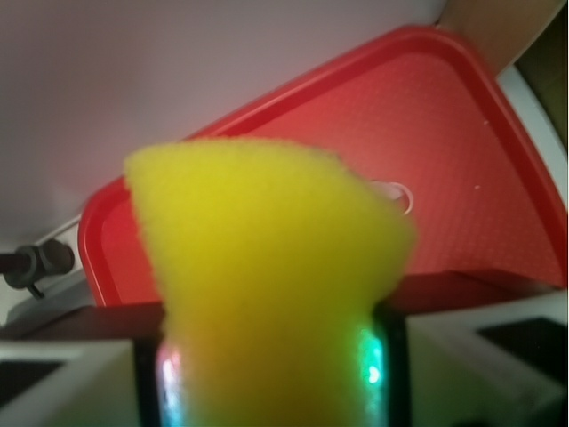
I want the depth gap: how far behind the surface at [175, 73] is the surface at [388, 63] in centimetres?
4.9 cm.
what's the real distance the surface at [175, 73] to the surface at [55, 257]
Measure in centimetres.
Roughly 23.9 cm.
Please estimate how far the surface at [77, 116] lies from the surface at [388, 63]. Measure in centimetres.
About 26.6 cm.
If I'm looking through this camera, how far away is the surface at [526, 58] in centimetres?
Depth: 22.7 cm.
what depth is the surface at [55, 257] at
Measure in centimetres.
30.4 cm or so.
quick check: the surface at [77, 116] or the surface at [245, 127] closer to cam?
The surface at [77, 116] is the nearer one.
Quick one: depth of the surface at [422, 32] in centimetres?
It's 24.5 cm away.
